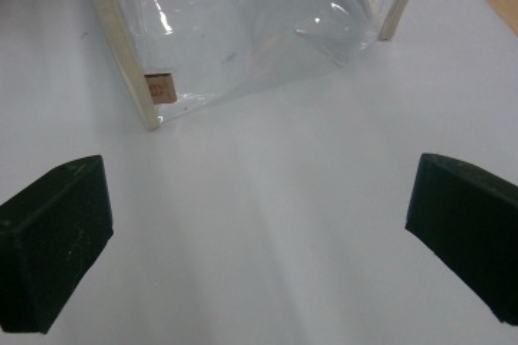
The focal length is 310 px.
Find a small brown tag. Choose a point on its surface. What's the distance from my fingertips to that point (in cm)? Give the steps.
Where the fingertips would meet: pixel (261, 196), depth ≈ 11.2 cm
Small brown tag: pixel (157, 88), depth ≈ 21.6 cm
Ahead = object depth - fingertip depth = 21.6 - 11.2 = 10.4 cm
Right of the fingertips ≈ -6.3 cm
Down from the fingertips ≈ -6.7 cm
Total distance = √(ahead² + right² + down²) = √(10.4² + (-6.3)² + (-6.7)²) = 13.9 cm
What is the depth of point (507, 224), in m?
0.064
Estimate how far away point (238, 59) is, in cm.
27.3
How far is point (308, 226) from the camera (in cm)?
22.6
